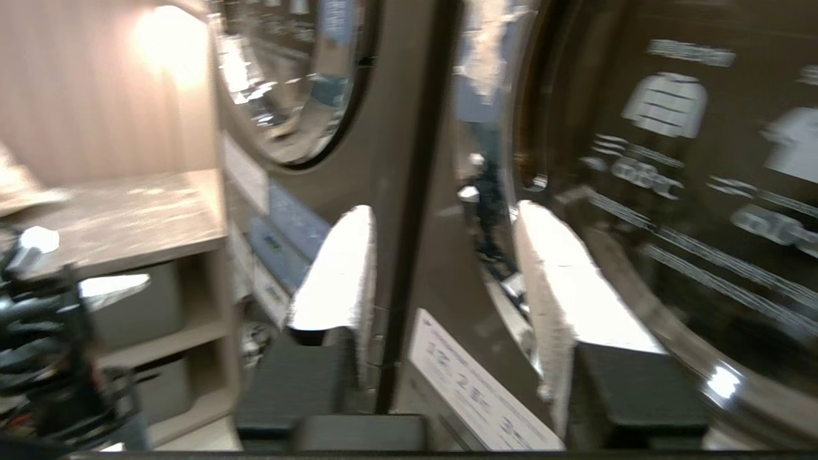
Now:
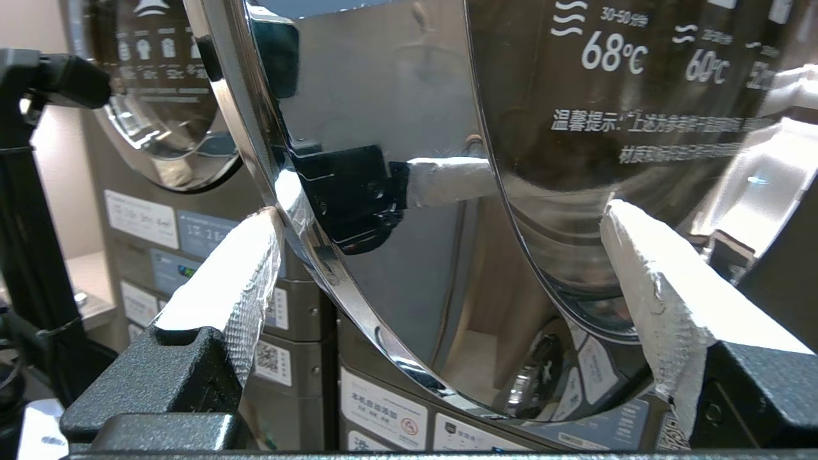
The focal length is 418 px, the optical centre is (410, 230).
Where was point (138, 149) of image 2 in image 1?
[245, 104]
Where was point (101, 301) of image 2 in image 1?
[213, 225]
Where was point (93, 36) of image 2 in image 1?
out of view
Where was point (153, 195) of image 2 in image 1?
[254, 154]
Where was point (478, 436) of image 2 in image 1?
out of view
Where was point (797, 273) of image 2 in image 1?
out of view
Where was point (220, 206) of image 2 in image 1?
[307, 192]
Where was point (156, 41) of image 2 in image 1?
out of view
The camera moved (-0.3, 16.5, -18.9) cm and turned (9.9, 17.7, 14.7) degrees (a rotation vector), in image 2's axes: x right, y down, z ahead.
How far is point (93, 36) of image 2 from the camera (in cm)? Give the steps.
Match in image 1: out of view, so can't triangulate
Estimated depth ≈ 83.1 cm
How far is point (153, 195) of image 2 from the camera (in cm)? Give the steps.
Match in image 1: (254, 154)
Lens distortion: small
Without the rotation = (254, 154) rotated by (-9.9, -17.7, -14.7) degrees = (77, 288)
Shift in y = 288 - 195 = 93 px
Pixels from centre = 288 - 230 = 58 px
Depth = (focal length · move down - pixels from centre · move ahead) / shift = (418 · 16.5 - 58 · (-18.9)) / 93 = (6897 - (-1096.2)) / 93 = 7993.2 / 93 = 85.9 cm
